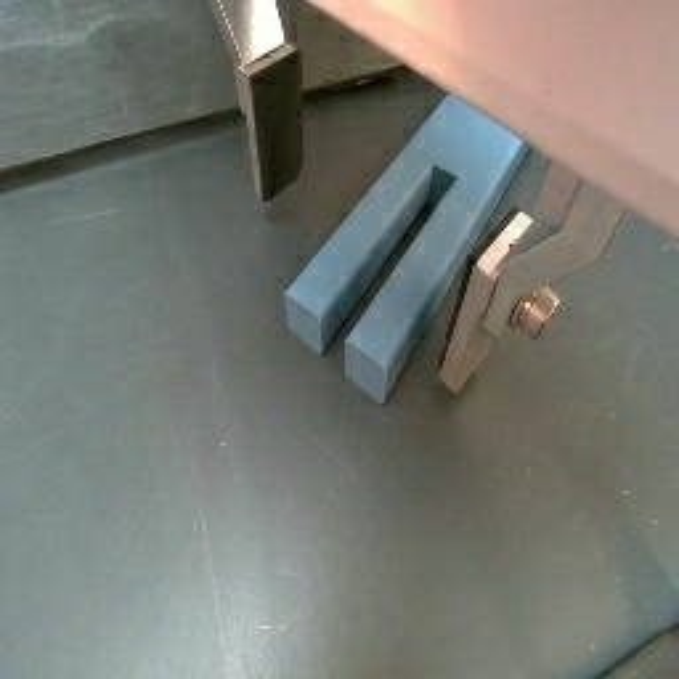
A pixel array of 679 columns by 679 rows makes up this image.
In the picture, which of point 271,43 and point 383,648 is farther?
point 271,43

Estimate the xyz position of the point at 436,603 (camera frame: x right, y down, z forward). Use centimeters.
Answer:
(2.7, 5.1, 10.7)

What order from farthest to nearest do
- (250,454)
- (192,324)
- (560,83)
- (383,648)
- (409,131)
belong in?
1. (409,131)
2. (192,324)
3. (250,454)
4. (383,648)
5. (560,83)

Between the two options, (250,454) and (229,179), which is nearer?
(250,454)

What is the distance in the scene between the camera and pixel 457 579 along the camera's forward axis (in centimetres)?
10.9

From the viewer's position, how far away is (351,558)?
0.368 feet

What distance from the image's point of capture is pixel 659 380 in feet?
0.448

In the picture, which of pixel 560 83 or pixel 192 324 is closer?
pixel 560 83

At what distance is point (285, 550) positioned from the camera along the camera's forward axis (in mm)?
113

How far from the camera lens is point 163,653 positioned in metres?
0.102

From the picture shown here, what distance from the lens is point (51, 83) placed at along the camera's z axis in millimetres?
183

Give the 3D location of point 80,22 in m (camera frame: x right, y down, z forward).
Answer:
(-0.111, -0.106, 0.182)

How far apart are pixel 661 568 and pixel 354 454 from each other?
8.5cm

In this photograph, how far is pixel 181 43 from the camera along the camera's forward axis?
0.631 ft

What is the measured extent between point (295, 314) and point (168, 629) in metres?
0.077

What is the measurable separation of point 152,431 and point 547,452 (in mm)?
123

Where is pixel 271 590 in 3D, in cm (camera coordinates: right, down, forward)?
(-1.6, 4.9, 10.9)

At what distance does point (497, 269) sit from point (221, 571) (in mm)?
92

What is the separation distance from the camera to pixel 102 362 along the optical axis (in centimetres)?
14.3

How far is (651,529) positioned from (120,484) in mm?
152

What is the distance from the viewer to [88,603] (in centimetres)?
10.8

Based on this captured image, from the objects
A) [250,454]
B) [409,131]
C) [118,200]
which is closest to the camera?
[250,454]

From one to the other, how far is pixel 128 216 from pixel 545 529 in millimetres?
179
